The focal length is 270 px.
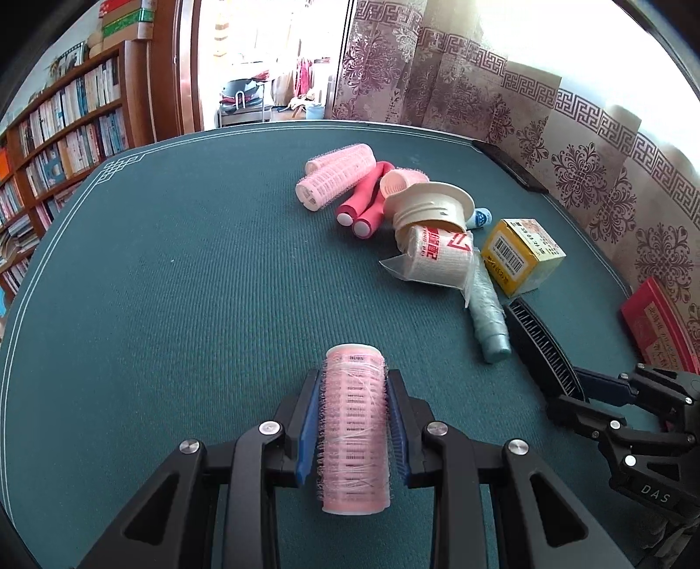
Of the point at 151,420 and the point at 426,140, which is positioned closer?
the point at 151,420

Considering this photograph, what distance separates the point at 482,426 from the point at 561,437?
0.069 meters

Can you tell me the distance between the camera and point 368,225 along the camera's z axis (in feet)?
0.579

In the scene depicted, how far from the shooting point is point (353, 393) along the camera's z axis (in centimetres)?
10.3

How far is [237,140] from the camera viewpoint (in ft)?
0.970

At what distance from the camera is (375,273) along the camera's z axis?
0.180 m

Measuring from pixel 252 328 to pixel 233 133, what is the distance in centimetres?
33.9

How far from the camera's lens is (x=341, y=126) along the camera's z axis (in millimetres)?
362

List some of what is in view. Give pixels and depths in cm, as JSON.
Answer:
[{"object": "yellow box", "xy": [521, 254], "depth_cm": 16.6}, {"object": "teal table mat", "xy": [174, 285], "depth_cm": 15.1}, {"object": "tape roll", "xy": [438, 256], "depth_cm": 15.3}, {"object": "blue-grey tube", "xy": [488, 315], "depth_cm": 15.5}, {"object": "pink hair roller", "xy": [355, 433], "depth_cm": 9.4}, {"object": "white cup", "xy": [431, 206], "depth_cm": 15.8}]

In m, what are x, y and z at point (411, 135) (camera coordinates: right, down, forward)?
(0.099, -0.289, 0.386)

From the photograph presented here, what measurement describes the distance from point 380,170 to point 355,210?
86 mm

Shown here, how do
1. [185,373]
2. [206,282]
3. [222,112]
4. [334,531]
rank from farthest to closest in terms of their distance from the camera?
[222,112], [206,282], [185,373], [334,531]

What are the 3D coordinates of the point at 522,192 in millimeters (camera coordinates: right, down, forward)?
(266, -178, 336)

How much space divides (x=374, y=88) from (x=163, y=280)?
1.530 feet

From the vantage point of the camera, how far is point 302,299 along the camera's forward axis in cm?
15.9

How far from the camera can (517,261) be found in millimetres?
171

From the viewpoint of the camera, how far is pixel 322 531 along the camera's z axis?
3.40 inches

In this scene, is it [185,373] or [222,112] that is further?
[222,112]
